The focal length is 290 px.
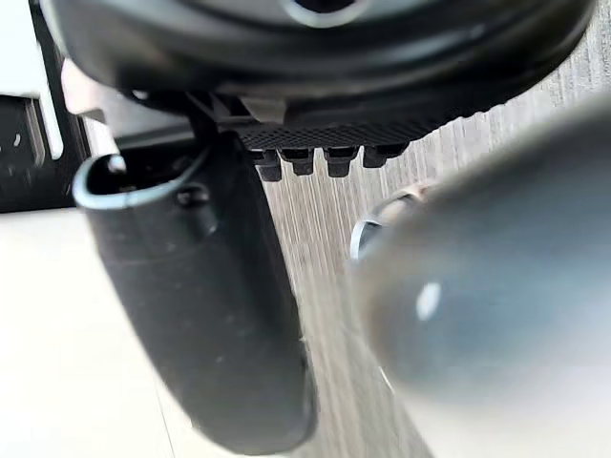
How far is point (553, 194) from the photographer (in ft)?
0.28

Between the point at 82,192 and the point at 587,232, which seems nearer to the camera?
the point at 82,192

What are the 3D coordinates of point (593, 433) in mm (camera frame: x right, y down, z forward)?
(80, 57, 78)

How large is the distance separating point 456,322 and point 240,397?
0.07 metres

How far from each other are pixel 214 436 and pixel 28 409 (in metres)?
0.92

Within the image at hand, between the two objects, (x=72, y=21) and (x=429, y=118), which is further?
(x=429, y=118)

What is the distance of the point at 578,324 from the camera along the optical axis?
0.08m

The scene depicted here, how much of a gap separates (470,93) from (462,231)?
53 millimetres

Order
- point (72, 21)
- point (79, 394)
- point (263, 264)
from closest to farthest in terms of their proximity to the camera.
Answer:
point (72, 21) < point (263, 264) < point (79, 394)

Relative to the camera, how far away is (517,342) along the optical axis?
0.278 feet

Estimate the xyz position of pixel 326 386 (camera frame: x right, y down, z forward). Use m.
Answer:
(0.044, 0.398, 0.746)

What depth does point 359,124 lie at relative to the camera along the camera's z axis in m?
0.06

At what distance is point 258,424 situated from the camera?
7.0 cm

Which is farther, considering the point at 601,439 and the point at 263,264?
the point at 601,439

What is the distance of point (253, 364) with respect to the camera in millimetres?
62

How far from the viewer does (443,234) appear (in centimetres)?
9.9

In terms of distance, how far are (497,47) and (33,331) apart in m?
0.97

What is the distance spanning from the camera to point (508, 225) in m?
0.09

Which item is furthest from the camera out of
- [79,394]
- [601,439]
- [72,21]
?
[79,394]

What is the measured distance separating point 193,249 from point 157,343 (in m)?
0.02

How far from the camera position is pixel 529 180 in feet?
0.29

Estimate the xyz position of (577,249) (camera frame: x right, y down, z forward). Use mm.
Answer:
(76, 5, 81)

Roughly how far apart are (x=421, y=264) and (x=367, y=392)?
0.71 m
